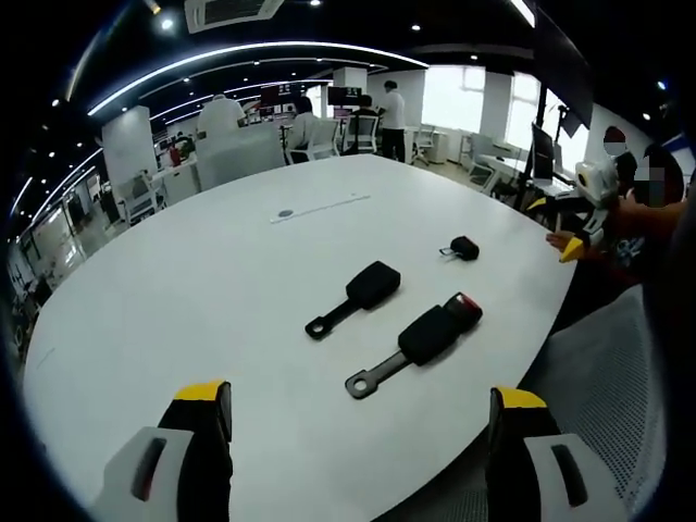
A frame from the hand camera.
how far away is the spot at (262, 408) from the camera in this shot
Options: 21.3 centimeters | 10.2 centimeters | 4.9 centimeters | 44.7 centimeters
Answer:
21.3 centimeters
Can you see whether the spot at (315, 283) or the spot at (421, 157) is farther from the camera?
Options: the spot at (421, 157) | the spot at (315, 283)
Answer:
the spot at (421, 157)
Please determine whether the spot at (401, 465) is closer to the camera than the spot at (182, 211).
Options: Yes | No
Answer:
Yes
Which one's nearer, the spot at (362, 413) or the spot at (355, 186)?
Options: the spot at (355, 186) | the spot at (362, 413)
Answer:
the spot at (362, 413)
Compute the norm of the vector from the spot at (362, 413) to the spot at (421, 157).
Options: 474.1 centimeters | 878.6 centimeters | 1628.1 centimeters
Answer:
474.1 centimeters
